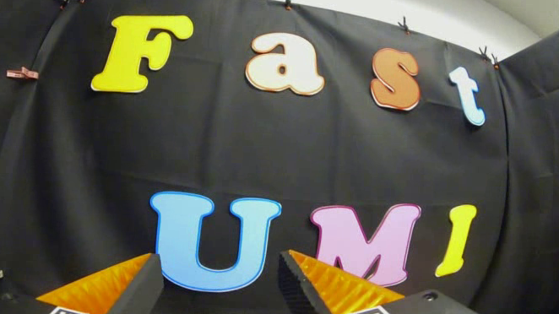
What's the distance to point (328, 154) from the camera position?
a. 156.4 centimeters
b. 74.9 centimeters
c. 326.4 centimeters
b

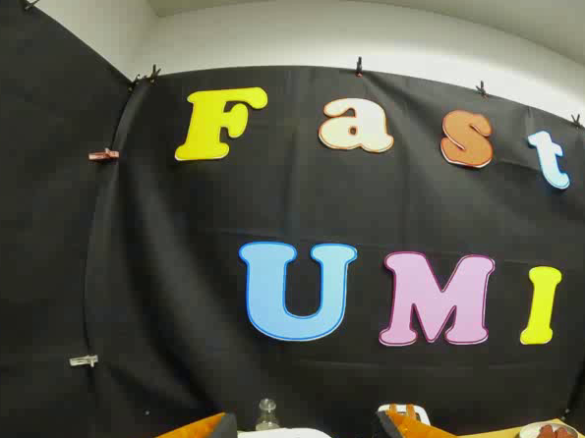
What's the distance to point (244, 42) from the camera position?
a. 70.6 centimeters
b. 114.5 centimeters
b

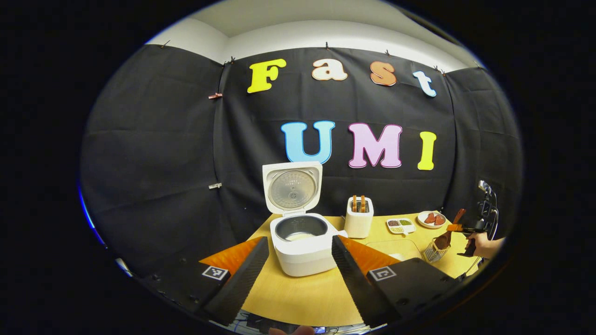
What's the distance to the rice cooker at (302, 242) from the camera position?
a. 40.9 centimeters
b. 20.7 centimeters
a

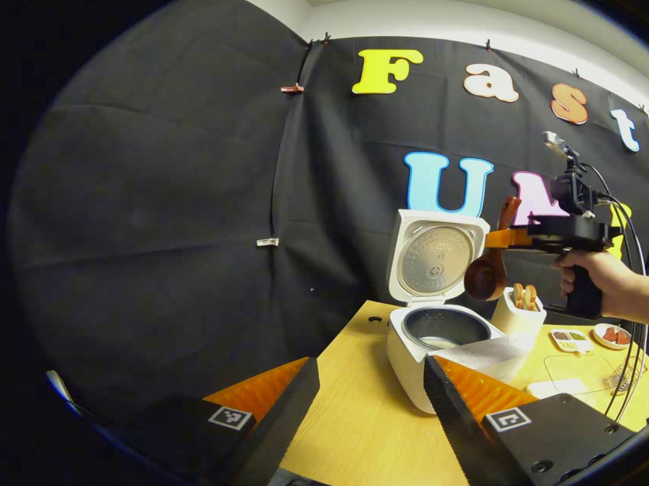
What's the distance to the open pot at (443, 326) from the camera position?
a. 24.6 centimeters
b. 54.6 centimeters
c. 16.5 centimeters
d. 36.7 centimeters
b

